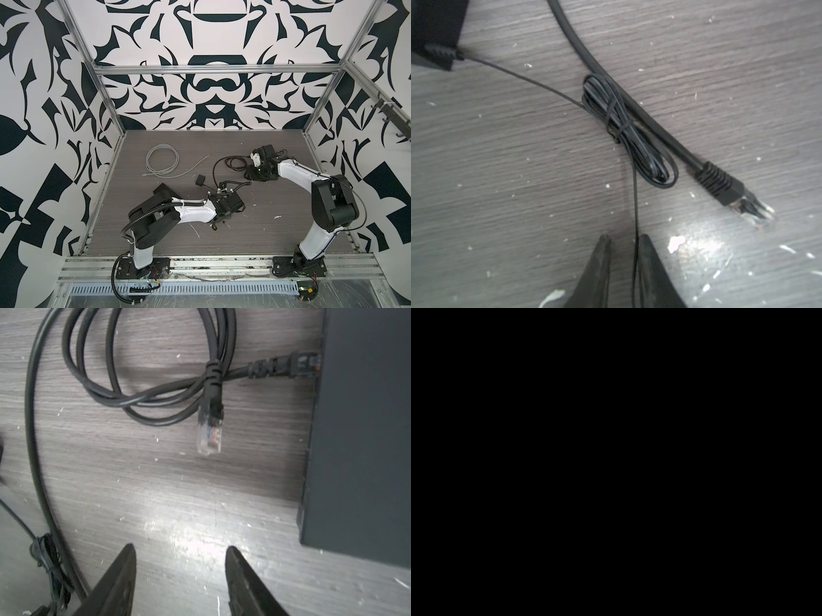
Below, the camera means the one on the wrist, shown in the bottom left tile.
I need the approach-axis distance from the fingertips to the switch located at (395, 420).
Roughly 0.6 in ahead of the tips.

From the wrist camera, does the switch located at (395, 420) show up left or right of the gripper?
Hmm, right.

